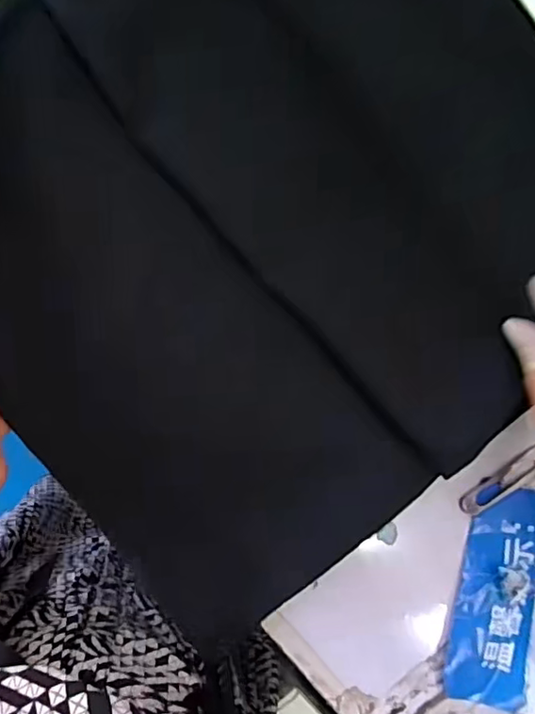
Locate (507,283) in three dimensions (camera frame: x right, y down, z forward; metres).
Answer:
(0.180, -0.049, 0.517)

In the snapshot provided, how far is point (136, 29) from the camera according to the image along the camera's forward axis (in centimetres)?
44.4

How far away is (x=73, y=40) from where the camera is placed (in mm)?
437

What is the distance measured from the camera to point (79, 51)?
439 mm

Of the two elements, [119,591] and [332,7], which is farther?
[119,591]

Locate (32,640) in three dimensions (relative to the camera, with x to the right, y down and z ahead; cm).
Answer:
(-17.2, 20.8, 36.1)

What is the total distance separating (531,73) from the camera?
0.511 metres

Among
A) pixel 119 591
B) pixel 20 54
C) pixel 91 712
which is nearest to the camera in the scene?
pixel 91 712

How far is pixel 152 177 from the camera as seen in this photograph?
44.9cm

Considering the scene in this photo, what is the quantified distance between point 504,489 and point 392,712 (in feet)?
0.732

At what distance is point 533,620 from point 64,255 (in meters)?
0.501

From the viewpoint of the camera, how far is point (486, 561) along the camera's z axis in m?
0.526

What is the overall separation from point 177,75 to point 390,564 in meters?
0.441

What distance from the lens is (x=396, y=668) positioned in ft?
1.677

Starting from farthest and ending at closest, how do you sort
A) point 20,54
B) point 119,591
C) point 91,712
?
1. point 119,591
2. point 20,54
3. point 91,712

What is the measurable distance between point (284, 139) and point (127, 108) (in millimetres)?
121

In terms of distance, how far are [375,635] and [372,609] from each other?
0.076 feet

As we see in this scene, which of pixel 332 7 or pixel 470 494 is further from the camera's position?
pixel 470 494

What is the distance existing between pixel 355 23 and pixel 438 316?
224mm

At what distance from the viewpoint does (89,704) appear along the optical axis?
0.211 meters

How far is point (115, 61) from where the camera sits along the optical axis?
443mm

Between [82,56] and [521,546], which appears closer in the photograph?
[82,56]

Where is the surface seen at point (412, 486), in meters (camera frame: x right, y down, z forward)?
(0.104, 0.108, 0.465)
